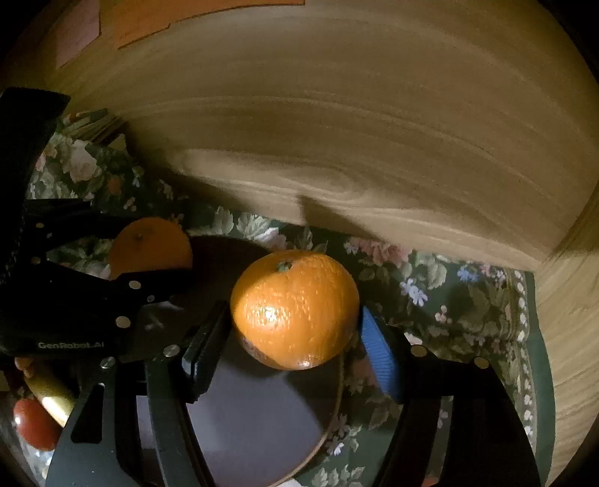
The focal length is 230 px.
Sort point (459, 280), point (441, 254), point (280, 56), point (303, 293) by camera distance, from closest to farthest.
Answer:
point (303, 293)
point (280, 56)
point (459, 280)
point (441, 254)

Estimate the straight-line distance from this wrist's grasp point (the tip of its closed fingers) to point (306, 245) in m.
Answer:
0.089

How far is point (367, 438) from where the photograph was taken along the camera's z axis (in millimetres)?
107

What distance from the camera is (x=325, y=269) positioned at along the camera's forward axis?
106mm

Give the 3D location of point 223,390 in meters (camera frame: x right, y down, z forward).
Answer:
(-0.045, 0.091, 0.123)

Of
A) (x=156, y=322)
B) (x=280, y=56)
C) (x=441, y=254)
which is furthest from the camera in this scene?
(x=441, y=254)

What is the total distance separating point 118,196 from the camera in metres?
0.180

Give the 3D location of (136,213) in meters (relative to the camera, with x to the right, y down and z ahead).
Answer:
(-0.158, -0.035, 0.194)

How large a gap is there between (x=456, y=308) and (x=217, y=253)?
21.2cm

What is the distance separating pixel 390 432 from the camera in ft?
0.353

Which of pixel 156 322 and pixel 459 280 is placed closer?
pixel 156 322

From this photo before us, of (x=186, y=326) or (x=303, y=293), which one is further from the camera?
(x=186, y=326)

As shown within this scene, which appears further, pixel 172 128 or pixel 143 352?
pixel 172 128

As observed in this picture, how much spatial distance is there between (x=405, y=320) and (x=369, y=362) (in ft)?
0.151

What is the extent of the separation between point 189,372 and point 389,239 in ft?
0.658

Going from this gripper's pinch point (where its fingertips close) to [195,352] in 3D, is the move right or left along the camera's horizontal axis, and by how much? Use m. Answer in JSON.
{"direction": "left", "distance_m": 0.036}

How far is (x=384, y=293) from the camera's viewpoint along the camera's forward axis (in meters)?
0.176

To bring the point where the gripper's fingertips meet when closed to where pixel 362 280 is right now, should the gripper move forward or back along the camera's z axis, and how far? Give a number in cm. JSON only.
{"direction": "forward", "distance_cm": 5.5}

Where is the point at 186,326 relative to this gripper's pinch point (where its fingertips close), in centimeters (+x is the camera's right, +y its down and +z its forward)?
(-7.8, 2.0, 1.8)

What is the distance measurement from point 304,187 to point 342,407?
181 millimetres

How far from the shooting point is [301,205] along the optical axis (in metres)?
0.219

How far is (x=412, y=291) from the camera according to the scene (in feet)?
0.578

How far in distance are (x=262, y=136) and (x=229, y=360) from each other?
6.90 inches

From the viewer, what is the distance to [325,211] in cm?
21.6

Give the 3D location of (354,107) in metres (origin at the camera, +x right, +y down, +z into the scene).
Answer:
(0.044, -0.101, 0.141)

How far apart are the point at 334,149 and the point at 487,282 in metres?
0.199

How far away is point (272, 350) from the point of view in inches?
3.64
